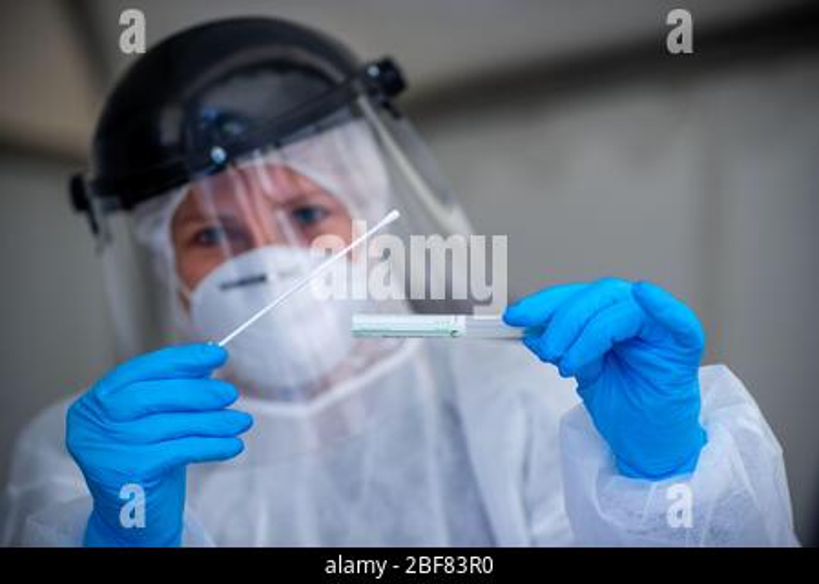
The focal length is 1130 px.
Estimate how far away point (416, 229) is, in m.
0.839
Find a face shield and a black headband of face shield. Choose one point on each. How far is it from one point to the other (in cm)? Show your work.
Face shield: pixel (278, 247), depth: about 81.4 cm
Black headband of face shield: pixel (234, 143), depth: about 79.5 cm
Difference across the image: about 7.8 cm
Depth difference = 81.4 - 79.5 = 1.9 cm
Total distance = sqrt(difference across the image^2 + depth difference^2) = sqrt(7.8^2 + 1.9^2) = 8.0 cm
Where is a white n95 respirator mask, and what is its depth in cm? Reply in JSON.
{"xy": [283, 329], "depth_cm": 82.1}
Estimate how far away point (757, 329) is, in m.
1.054
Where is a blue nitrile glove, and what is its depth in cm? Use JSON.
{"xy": [624, 367], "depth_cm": 68.2}
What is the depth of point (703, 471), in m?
0.672
